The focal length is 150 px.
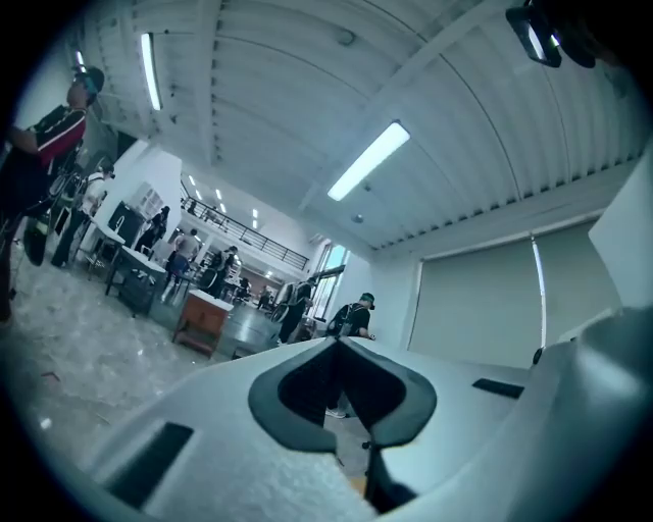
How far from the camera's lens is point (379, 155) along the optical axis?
1193 millimetres

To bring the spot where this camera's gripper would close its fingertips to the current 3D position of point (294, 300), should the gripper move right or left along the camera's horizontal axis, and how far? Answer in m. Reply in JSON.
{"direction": "left", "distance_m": 0.686}

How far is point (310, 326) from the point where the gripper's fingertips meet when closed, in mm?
3850

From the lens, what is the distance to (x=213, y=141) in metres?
1.651

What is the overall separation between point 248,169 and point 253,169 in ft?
0.373

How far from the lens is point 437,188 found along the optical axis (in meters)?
1.526

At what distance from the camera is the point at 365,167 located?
1.355 metres

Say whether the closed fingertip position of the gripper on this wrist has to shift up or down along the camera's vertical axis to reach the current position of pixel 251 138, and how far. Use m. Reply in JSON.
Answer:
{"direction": "up", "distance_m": 1.706}

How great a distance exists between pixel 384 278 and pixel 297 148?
2.557 meters

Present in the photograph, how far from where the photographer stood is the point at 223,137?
1597mm

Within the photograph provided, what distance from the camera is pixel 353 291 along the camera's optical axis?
3.494m

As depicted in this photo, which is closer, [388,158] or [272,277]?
[388,158]

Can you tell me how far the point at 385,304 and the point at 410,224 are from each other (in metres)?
1.411

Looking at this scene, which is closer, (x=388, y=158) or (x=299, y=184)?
(x=388, y=158)

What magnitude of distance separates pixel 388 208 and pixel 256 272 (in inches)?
187.30

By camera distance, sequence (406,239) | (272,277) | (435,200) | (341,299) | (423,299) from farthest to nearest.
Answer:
(272,277), (341,299), (406,239), (423,299), (435,200)

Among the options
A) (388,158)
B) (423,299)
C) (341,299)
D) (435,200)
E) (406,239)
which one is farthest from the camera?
(341,299)

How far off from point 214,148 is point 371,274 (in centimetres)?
371.0

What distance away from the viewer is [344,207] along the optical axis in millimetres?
2444

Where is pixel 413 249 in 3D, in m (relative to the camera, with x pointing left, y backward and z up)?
(-1.443, -2.496, 0.231)

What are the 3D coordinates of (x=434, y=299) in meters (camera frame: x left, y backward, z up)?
(-1.530, -2.011, -0.545)

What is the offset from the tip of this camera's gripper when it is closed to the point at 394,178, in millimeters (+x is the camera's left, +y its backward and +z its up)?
(-759, -1547, 1065)

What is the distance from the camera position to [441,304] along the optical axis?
74.00 inches

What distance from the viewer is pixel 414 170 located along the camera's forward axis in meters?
1.453

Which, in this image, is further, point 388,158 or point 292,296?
point 292,296

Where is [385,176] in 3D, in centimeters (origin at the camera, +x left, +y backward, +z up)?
(-66.0, -167.8, 104.1)

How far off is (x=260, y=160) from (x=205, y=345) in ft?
8.896
